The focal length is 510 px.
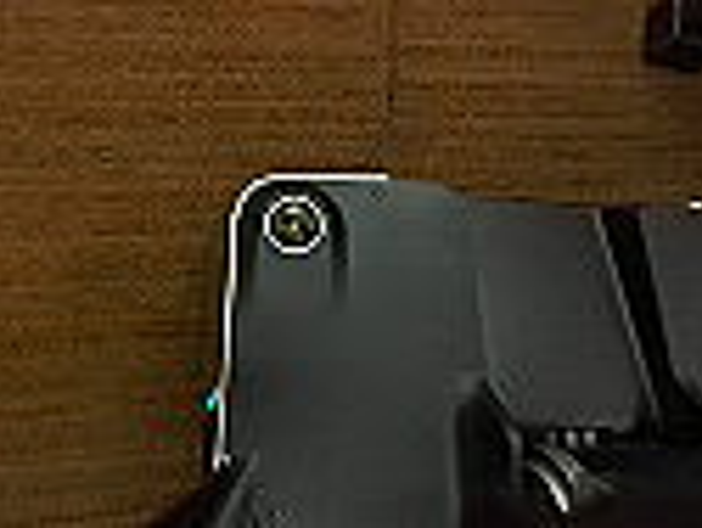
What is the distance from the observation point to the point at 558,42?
89.2 cm

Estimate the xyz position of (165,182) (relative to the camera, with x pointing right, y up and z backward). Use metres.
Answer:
(-0.268, 0.118, -0.726)

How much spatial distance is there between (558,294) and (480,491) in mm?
225

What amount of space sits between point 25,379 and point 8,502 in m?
0.153

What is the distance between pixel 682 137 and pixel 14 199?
105.1cm

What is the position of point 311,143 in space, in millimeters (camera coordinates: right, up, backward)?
(-61, 185, -778)

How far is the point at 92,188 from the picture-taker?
702mm

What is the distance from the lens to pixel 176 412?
0.677 meters

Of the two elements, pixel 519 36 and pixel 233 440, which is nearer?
pixel 233 440

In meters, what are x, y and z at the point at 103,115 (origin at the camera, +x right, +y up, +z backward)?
(-0.356, 0.214, -0.720)

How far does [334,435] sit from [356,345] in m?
0.077

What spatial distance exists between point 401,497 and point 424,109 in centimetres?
60.4

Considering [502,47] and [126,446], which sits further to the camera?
[502,47]

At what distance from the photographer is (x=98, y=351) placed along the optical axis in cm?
67.4

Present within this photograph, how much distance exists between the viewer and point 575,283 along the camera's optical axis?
55.0cm

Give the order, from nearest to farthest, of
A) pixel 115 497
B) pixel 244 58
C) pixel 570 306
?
pixel 570 306 < pixel 115 497 < pixel 244 58

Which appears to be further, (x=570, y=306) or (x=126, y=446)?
(x=126, y=446)

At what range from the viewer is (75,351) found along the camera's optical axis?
2.190ft

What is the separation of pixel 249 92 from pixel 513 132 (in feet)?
1.393

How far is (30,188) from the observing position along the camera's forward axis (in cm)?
68.7

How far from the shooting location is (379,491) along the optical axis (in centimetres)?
41.1

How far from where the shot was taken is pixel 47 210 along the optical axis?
687 millimetres

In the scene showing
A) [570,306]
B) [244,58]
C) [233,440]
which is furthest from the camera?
[244,58]
